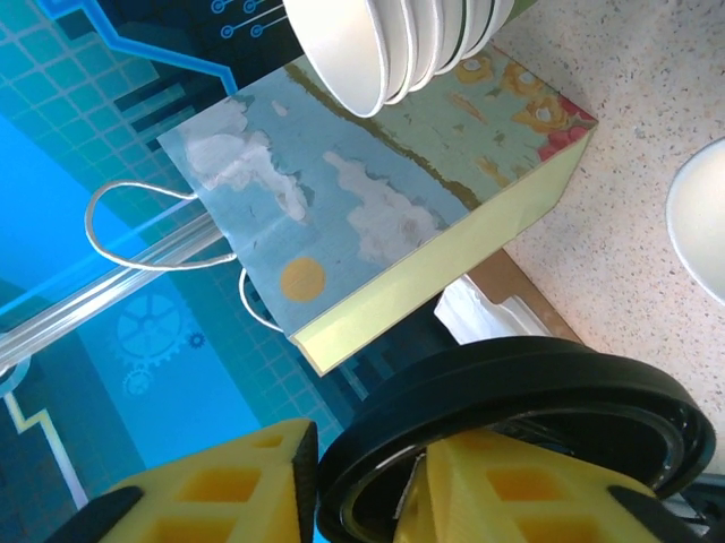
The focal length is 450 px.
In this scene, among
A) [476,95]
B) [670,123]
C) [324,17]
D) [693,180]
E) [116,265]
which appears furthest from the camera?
[116,265]

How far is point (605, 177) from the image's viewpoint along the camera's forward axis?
1.128 ft

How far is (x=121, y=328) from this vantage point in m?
0.813

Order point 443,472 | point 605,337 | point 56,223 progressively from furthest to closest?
point 56,223, point 605,337, point 443,472

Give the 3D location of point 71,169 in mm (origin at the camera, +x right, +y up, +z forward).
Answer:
(-401, 147, 602)

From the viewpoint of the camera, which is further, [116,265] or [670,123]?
[116,265]

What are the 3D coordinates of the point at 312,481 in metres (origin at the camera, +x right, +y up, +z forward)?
(-0.010, -0.040, 0.085)

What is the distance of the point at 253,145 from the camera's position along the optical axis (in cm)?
33.6

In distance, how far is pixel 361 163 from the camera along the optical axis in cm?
32.0

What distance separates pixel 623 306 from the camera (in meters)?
0.414

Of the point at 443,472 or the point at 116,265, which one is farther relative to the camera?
the point at 116,265

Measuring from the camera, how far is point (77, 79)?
513 mm

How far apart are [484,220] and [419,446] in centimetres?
26.9

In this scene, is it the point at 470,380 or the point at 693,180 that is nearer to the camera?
the point at 470,380

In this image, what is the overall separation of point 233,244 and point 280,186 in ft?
0.175

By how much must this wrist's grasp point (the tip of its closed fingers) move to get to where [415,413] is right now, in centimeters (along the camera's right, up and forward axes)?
(0.7, 1.1, -1.7)

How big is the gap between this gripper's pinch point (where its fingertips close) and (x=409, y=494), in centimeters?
1.7

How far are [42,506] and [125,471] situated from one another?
0.454ft

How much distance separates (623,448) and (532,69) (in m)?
0.326

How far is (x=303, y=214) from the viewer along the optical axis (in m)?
0.305

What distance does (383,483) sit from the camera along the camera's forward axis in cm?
9.5

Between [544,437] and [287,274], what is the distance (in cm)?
21.8

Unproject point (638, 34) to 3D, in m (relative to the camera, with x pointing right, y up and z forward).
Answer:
(0.163, 0.144, 0.260)

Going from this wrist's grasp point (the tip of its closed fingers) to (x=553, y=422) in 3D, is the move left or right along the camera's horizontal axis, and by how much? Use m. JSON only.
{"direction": "right", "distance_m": 0.039}

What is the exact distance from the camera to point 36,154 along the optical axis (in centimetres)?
55.6

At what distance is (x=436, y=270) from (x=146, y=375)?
650 mm

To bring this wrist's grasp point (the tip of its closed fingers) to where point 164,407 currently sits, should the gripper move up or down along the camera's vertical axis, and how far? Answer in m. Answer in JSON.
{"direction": "down", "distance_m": 0.194}
